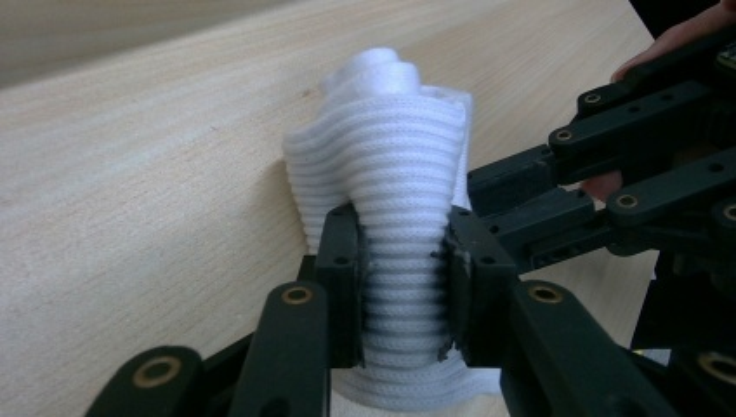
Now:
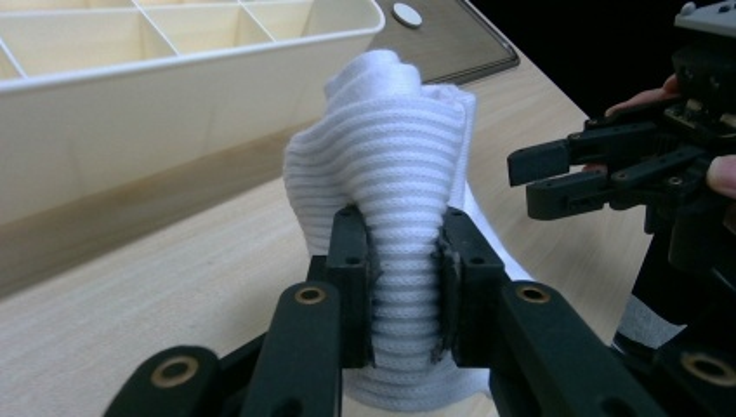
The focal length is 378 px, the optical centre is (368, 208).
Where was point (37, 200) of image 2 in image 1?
out of view
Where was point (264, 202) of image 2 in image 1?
[159, 77]
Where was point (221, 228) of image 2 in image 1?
[62, 122]
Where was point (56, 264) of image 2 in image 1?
out of view
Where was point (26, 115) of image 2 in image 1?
out of view
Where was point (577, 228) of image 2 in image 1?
hidden
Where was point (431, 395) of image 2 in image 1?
moved
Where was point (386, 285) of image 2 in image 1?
moved
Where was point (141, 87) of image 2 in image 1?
out of view
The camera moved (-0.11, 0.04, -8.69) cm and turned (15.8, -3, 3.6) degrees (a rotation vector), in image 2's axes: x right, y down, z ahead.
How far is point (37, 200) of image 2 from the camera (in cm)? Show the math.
In image 1: out of view, so can't triangulate
Depth ≈ 15.0 cm
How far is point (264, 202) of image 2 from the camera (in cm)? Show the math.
In image 1: (159, 77)
Lens distortion: small
Without the rotation = (159, 77) rotated by (-15.8, 3, -3.6) degrees = (189, 200)
Disparity in x = 189 - 264 = -75 px
Pixels from centre = 189 - 368 = -179 px
Depth = (focal length * move right - pixels from centre * move ahead) / disparity = (378 * (-0.11) - (-179) * (-8.69)) / (-75) = (-41.58 - 1555.51) / (-75) = -1597.09 / (-75) = 21.3 cm
